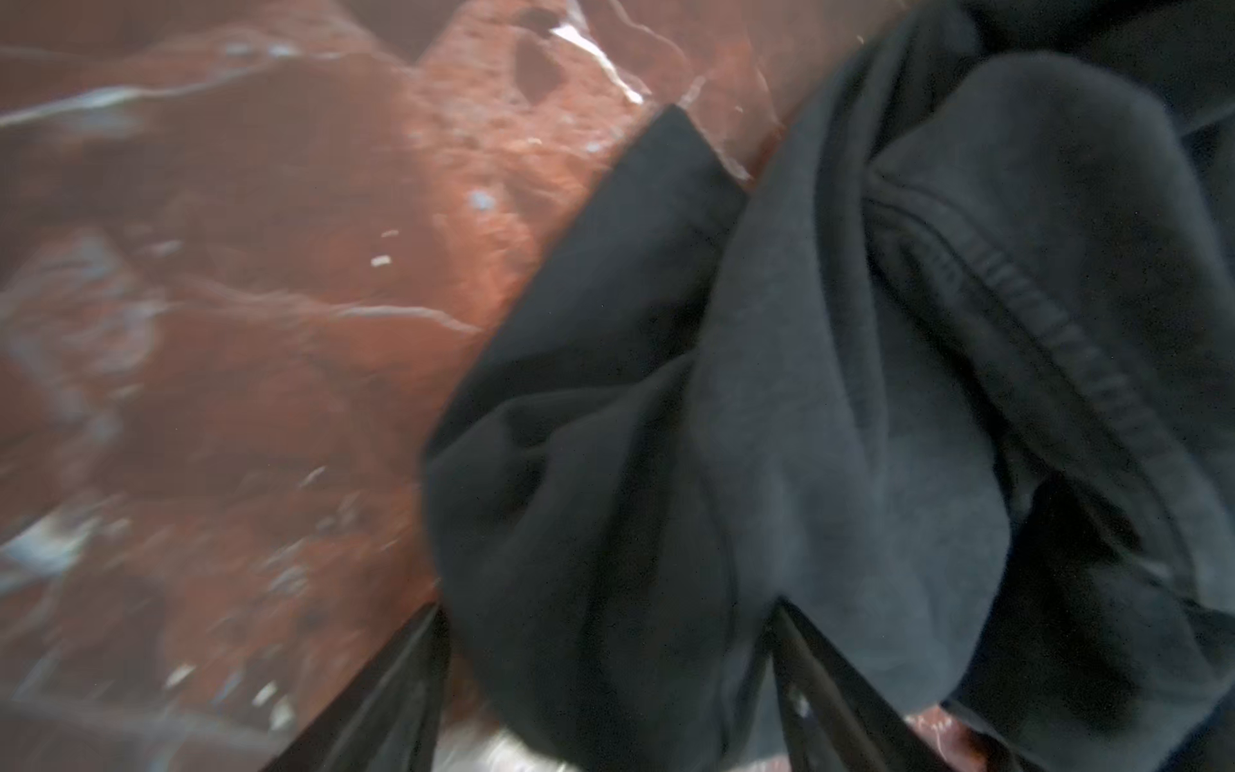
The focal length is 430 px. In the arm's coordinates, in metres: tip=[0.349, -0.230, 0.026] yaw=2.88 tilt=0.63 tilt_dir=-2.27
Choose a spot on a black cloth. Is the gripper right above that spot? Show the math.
Black cloth: at (933, 266)
Spot straight below the gripper: (592, 606)
Offset right in the image ≈ 0.070 m
Offset up in the image ≈ 0.076 m
Image right, in the arm's axes = (cos(yaw), sin(yaw)) = (cos(2.88), sin(2.88)) = (-0.966, 0.259)
Image up, in the arm's axes = (-sin(yaw), cos(yaw)) = (-0.259, -0.966)
Move = offset right × image right + offset up × image up = 0.070 × (-0.966, 0.259) + 0.076 × (-0.259, -0.966) = (-0.087, -0.055) m
Goal = tip + move = (0.349, -0.230) + (-0.087, -0.055) = (0.262, -0.285) m
Distance to move = √((-0.087)² + (-0.055)²) = 0.103 m
Lined up (within 0.02 m)? 0.103 ≥ 0.02, so no
